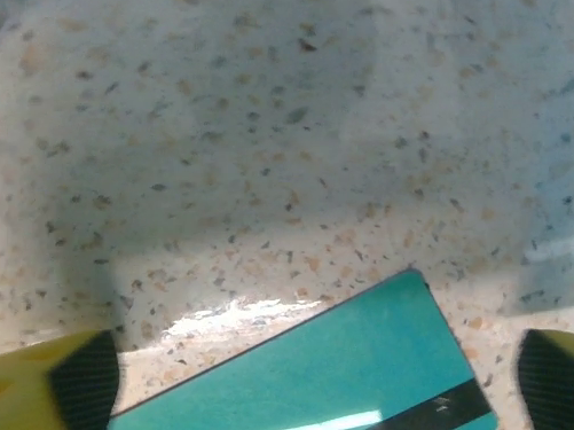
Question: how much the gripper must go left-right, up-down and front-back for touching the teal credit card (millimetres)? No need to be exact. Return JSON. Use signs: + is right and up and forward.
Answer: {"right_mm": 12, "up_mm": -16, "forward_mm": 7}

